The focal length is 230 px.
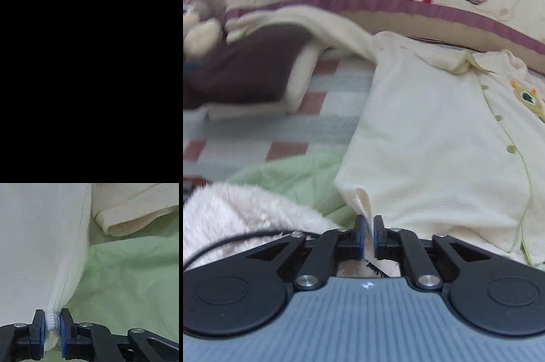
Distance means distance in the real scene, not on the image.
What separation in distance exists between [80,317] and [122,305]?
1.68 inches

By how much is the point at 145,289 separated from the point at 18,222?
154mm

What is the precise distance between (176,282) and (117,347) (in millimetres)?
164

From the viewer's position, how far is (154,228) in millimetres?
256

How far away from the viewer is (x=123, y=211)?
0.24 metres

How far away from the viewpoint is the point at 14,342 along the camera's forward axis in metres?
0.09

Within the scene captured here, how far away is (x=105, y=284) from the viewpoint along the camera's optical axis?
0.23 metres

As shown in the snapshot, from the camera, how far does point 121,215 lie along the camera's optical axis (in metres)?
0.24

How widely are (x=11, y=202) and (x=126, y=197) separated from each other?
0.465ft

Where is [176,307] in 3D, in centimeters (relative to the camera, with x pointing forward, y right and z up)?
(21.4, 8.4, -3.3)

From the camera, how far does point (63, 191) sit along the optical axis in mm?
266

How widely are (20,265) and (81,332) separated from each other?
13.4 centimetres

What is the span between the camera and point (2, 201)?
0.28 metres

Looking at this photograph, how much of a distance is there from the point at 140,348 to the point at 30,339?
45 millimetres

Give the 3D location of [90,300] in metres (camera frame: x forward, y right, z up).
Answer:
(0.224, 0.002, -0.026)

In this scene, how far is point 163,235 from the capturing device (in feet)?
0.82

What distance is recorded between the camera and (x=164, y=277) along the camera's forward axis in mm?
229

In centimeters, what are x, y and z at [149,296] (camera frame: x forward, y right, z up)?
(22.4, 5.8, -2.3)
